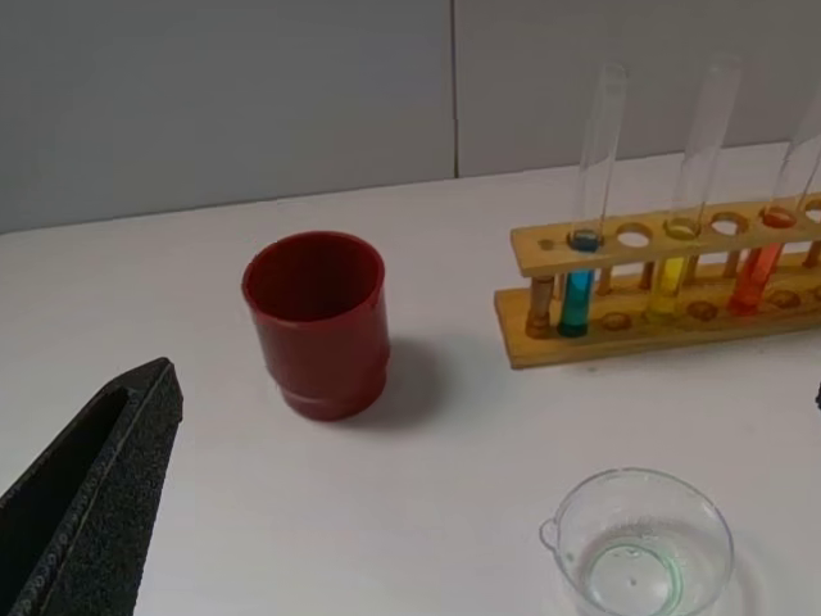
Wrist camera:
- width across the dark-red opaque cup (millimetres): 70
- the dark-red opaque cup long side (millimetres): 112
